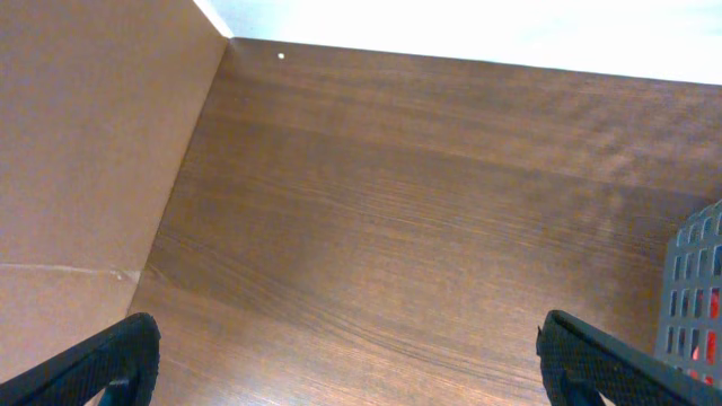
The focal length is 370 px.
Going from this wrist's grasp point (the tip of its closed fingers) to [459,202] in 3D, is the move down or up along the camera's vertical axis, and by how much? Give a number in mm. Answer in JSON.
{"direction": "up", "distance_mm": 36}

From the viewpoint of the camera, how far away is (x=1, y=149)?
1.191 ft

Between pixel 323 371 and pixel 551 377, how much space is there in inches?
17.17

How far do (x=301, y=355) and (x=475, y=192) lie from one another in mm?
314

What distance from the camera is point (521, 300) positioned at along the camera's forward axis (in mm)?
443

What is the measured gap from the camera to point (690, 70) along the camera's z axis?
17.61 inches

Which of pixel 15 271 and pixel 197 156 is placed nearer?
pixel 15 271

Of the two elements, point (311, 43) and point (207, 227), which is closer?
point (207, 227)

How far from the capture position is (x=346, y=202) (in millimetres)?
520

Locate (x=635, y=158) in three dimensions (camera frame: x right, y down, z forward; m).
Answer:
(0.343, -0.057, 0.456)

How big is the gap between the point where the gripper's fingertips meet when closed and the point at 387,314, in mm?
392

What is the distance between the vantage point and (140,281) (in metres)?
0.56

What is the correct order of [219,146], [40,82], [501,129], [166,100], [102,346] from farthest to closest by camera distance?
1. [219,146]
2. [166,100]
3. [501,129]
4. [40,82]
5. [102,346]

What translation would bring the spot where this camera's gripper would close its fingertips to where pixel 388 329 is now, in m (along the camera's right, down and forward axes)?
(0.033, 0.126, 0.370)

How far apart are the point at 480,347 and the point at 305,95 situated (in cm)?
43.9

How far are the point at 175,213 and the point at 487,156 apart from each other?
47.7cm

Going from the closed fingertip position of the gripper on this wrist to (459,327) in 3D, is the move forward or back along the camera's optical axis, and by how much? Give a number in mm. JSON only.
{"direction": "forward", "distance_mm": 354}

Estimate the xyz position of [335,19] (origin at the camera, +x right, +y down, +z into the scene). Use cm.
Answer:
(-4.0, -26.8, 53.0)

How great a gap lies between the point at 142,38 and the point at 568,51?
56.2cm

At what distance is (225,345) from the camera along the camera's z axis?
0.50 metres

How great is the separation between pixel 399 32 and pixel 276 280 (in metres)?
0.39

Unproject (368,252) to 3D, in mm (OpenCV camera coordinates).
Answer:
(7, 65, 496)

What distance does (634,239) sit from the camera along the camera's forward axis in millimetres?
434

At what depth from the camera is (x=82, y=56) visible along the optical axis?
16.52 inches

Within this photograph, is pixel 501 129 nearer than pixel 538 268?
No

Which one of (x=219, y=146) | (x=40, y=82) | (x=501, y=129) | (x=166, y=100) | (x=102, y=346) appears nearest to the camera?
(x=102, y=346)

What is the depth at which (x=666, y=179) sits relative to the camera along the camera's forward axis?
1.453ft
